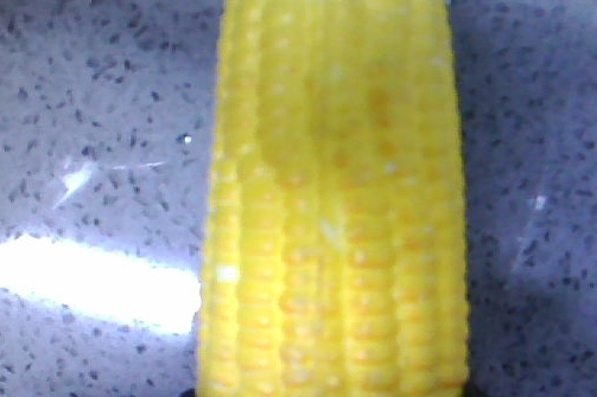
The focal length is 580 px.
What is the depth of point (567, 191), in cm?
12.9
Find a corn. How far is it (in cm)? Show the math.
Pixel: (335, 313)
Endpoints: (202, 284), (464, 284)
Size in the image = 464 − 202 = 262 px
True size ≈ 4.1 cm
Distance from the camera = focal length × true size / size in the image = 580 × 4.1 / 262 = 9.1 cm
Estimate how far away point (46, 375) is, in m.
0.132
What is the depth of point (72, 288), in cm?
13.0
